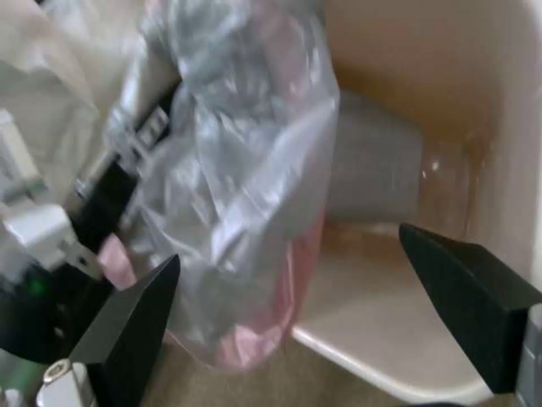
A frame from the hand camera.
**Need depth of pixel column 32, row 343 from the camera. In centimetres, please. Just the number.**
17.8

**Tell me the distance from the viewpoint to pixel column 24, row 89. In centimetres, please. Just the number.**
35.4

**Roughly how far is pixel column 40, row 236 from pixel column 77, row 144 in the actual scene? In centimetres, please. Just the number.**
29.7

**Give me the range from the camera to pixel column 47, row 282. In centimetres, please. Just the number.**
18.1

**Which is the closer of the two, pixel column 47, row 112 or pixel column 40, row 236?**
pixel column 40, row 236

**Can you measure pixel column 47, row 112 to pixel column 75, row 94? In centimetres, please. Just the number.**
4.1

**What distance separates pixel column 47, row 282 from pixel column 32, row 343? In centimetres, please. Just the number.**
3.0

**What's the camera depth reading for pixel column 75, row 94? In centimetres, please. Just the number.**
39.5

